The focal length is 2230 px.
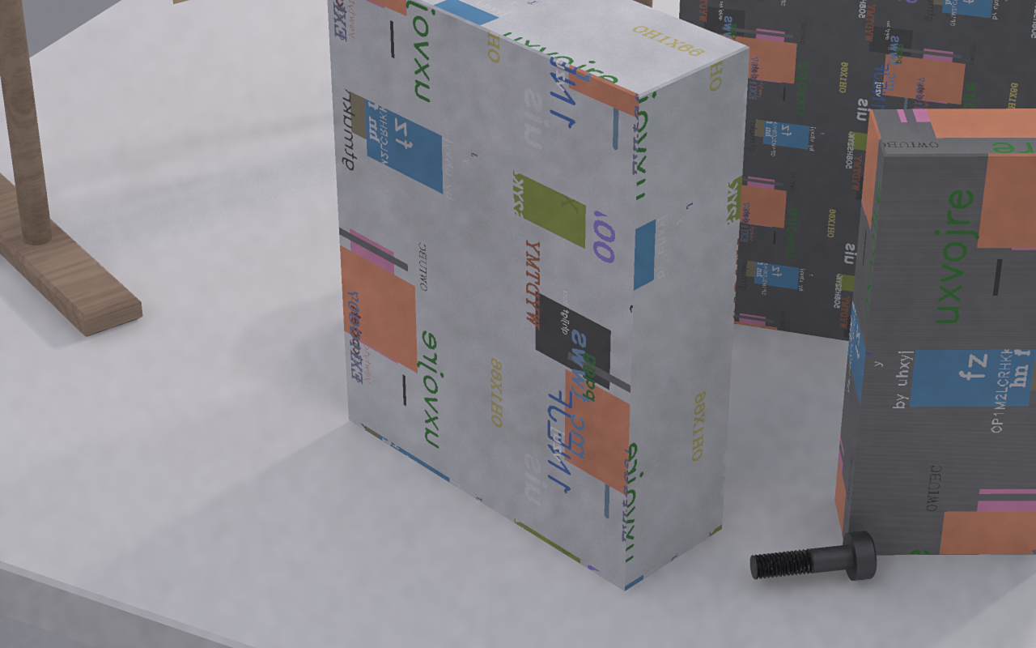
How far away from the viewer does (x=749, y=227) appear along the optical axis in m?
1.015

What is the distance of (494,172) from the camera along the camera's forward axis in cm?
83.6

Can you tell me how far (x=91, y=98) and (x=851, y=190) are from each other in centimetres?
47.0

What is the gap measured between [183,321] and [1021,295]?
16.02 inches

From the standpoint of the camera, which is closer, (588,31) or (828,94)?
(588,31)

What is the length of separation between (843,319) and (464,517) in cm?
21.9

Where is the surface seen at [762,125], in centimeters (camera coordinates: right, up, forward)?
(10.8, 8.7, 98.7)

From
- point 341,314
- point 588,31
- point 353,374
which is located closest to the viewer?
point 588,31

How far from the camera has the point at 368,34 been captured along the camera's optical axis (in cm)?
86.1

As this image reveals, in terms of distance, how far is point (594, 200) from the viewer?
2.624 ft

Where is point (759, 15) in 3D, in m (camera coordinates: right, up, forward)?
(0.104, 0.132, 0.961)

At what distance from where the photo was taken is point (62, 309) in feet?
3.435

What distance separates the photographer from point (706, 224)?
32.25 inches

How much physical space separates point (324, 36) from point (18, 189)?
0.972 feet

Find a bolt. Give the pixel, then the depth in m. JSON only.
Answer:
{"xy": [821, 560], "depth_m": 0.873}

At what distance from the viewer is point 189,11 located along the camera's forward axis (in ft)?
4.424

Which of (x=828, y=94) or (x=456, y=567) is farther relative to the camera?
(x=828, y=94)

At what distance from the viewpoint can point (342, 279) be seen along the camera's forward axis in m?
0.938
